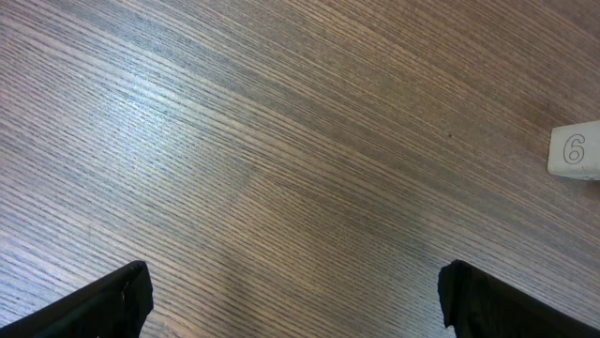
- the cream top cube distance (gripper tips): 7.3 inches
